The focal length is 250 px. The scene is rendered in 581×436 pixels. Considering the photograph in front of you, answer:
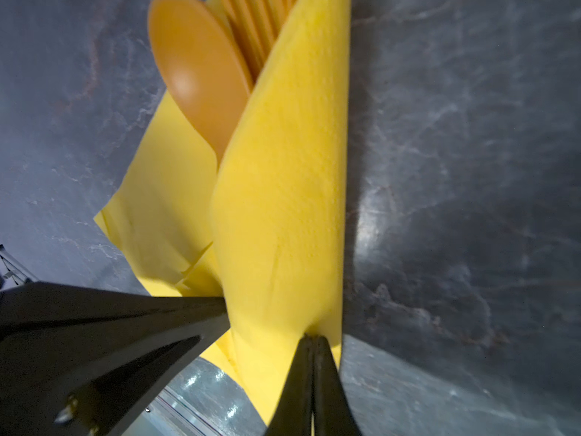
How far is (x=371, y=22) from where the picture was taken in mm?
58

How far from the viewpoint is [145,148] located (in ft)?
0.418

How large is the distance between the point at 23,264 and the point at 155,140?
0.480 meters

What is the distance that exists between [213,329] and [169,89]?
0.104 metres

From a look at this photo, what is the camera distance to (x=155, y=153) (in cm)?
12.4

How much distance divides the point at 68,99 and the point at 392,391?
0.221 meters

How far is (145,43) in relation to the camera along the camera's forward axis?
0.103 m

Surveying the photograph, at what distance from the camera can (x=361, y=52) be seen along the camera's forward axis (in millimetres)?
61

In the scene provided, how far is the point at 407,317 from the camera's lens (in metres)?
0.084

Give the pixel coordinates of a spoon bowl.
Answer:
(198,68)

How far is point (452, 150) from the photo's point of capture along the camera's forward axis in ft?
0.192

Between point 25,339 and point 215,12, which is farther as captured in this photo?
point 25,339

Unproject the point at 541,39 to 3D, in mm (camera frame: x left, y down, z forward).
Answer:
(-49, -32, 43)

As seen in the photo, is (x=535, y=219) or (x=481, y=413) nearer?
(x=535, y=219)

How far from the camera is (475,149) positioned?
0.056m

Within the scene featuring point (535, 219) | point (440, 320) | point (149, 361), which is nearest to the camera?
point (535, 219)

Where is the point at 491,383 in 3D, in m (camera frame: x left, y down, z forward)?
(-0.064, 0.049, 0.076)
